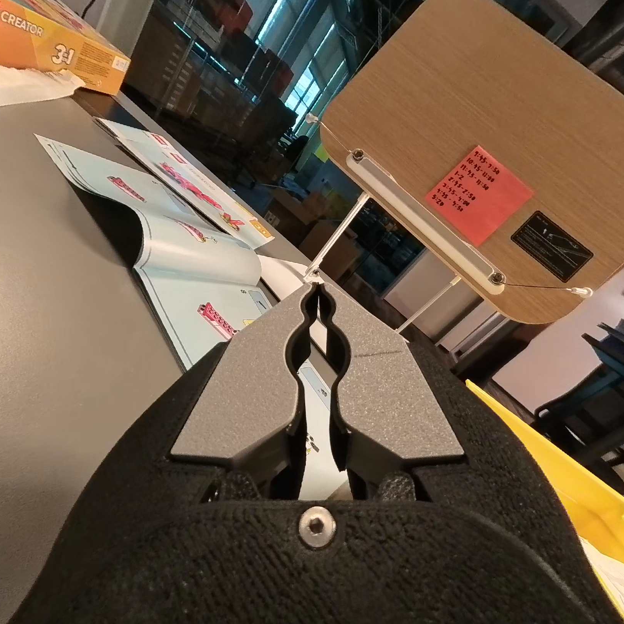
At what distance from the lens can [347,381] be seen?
8.2 centimetres

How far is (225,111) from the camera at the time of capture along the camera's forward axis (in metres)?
3.856

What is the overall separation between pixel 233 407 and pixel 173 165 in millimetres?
452

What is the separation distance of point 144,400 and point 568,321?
5.275 m

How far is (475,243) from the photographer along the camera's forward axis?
319 mm

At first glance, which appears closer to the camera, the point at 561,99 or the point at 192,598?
the point at 192,598

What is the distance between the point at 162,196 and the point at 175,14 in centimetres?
371.3

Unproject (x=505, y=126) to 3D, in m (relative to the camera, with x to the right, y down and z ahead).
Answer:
(0.203, -0.194, 0.318)

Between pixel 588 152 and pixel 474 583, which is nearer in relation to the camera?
pixel 474 583

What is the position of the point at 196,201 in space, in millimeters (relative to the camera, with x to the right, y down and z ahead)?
(-143, -137, 389)

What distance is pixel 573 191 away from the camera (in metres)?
0.305

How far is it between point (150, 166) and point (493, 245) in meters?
0.395

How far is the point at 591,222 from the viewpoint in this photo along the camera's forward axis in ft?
0.989

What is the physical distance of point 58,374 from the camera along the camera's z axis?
142 mm

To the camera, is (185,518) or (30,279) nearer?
(185,518)

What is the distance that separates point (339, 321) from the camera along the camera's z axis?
0.349 ft

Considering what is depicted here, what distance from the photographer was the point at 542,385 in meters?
4.327
